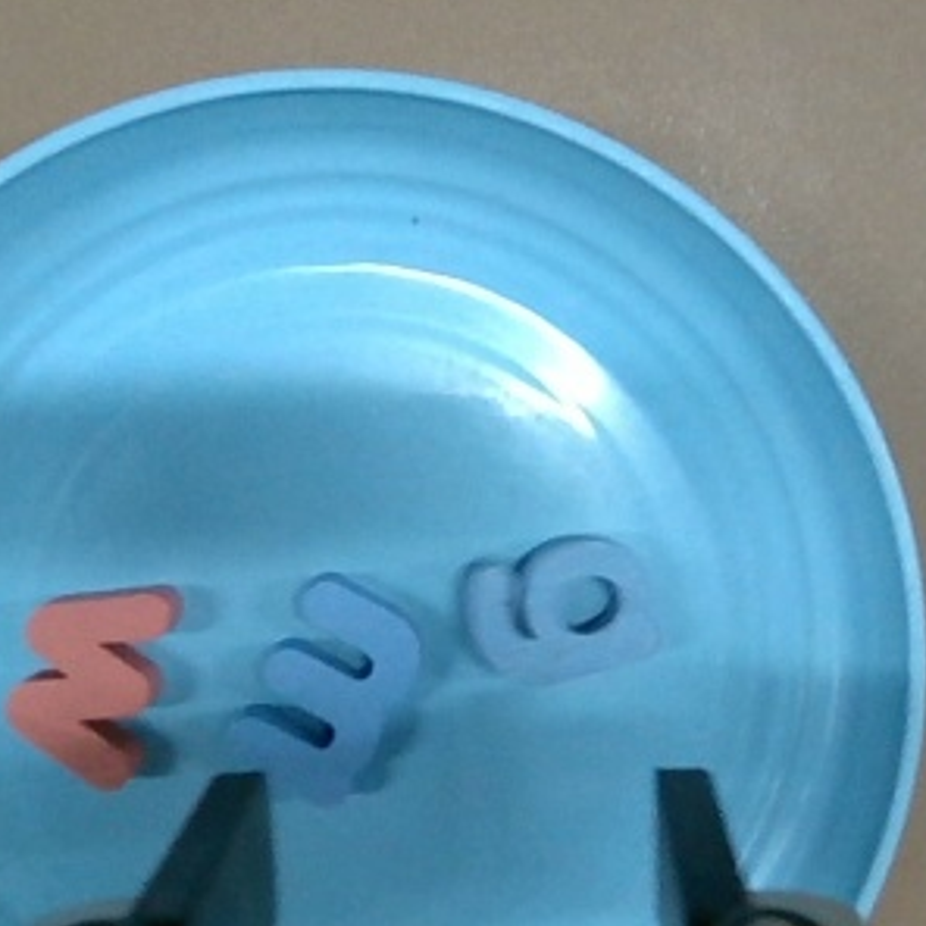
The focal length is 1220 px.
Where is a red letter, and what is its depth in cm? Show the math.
Pixel: (92, 686)
Opposite edges: (66, 766), (111, 593)
Apparent size = √((111 − 66)² + (766 − 593)²) = 179 px
Real size ≈ 3.1 cm
Distance = focal length × real size / apparent size = 1220 × 3.1 / 179 = 21.1 cm
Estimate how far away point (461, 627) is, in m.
0.22
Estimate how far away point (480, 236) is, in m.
0.21
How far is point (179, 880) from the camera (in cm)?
12.9
